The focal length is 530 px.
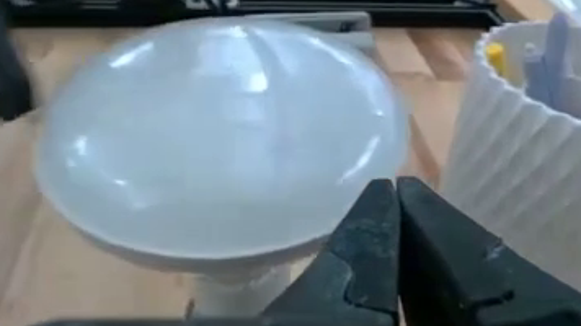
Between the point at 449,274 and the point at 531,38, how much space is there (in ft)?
0.882

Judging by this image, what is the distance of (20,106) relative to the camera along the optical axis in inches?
5.82

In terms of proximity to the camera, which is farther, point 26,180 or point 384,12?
point 384,12

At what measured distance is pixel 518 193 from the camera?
255mm

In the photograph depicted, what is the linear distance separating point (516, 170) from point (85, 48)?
15.69 inches

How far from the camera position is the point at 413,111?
0.439 meters

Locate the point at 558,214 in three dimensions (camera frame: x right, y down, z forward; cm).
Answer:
(13.0, 2.5, 24.6)

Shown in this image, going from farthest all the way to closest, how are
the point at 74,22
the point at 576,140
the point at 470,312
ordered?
the point at 74,22 → the point at 576,140 → the point at 470,312

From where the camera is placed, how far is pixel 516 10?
0.636 meters

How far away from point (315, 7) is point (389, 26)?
0.274 feet

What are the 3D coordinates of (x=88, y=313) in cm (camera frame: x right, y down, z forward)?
(-10.1, 7.5, 28.4)

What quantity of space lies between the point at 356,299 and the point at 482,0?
603 millimetres

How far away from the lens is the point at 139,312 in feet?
0.937

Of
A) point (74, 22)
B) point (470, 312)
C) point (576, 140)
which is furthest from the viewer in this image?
point (74, 22)

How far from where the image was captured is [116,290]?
295mm

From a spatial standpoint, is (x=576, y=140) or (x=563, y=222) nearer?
(x=576, y=140)

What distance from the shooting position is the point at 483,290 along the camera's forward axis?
6.1 cm

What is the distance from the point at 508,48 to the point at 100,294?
260 millimetres

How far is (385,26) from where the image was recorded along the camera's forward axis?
1.849 ft

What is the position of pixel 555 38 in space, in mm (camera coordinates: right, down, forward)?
(151, -71, 282)

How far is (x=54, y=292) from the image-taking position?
29.3 cm
